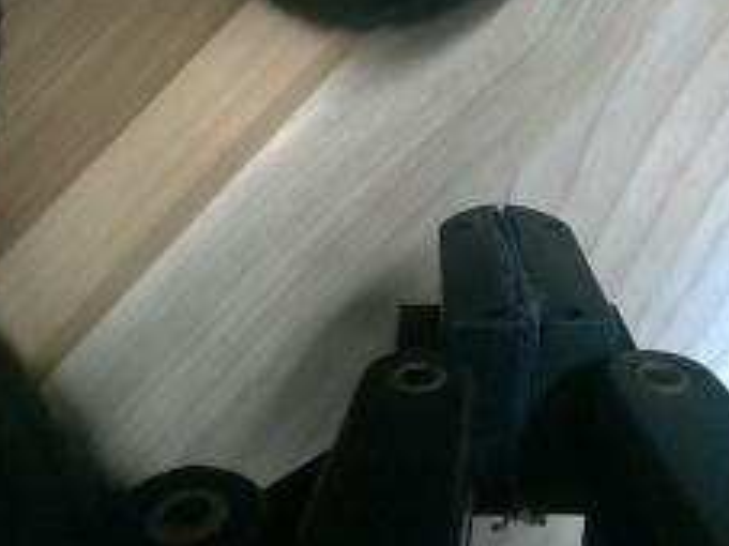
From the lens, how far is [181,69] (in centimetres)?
15.0

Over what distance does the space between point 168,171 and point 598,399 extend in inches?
3.97

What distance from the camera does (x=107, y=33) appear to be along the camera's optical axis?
15.7 cm

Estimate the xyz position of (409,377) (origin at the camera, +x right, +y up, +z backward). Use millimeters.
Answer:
(5, -11, -76)

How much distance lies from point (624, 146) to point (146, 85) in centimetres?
10.1

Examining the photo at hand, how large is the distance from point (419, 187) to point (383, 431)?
82 millimetres

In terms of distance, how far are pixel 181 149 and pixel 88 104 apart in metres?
0.026

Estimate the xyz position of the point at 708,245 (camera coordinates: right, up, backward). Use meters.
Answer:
(0.065, 0.005, -0.126)

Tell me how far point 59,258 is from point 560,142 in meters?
0.103

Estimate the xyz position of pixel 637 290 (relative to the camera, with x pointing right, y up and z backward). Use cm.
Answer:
(5.2, -0.3, -12.7)

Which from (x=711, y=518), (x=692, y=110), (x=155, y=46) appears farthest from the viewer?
(x=155, y=46)

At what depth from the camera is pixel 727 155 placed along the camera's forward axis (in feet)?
0.421

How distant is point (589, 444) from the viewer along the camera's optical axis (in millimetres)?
79

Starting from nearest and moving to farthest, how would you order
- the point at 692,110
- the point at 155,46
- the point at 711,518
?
the point at 711,518, the point at 692,110, the point at 155,46

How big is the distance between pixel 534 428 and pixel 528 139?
0.075m

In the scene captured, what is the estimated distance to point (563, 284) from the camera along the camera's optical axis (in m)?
0.083

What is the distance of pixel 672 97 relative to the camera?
0.133 m

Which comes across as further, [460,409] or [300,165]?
[300,165]

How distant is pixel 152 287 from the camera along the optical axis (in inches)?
5.84

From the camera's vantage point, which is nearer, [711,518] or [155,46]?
[711,518]

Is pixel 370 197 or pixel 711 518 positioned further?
pixel 370 197

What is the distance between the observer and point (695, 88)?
0.132 metres

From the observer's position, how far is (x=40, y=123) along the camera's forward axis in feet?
0.509
